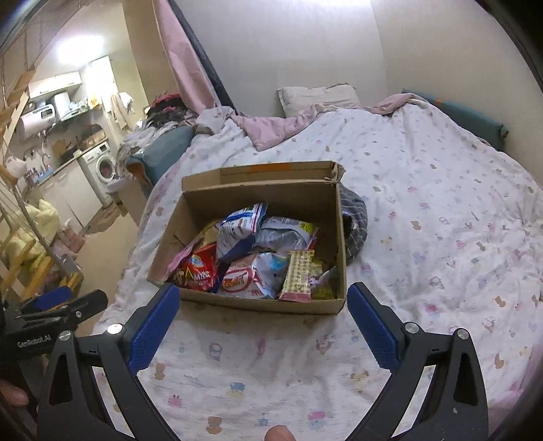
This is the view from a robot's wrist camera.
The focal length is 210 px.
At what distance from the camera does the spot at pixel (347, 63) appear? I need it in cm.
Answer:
Approximately 120.7 cm.
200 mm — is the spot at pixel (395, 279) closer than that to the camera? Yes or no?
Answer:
No
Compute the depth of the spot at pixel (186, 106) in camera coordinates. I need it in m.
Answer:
It's about 0.942 m away.
